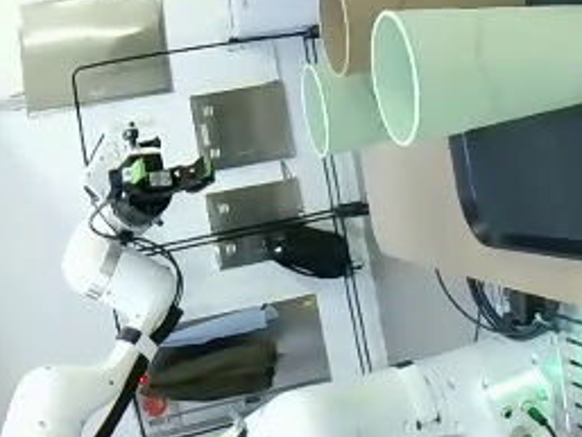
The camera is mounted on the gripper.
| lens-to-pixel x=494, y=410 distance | 1.03 m |
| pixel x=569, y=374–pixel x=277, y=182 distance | 3.51 m |
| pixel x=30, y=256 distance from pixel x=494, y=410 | 3.66 m |
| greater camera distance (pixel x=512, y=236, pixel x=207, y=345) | pixel x=207, y=345 |
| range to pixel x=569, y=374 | 0.99 m |
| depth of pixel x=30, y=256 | 4.28 m |
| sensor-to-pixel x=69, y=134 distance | 4.28 m |
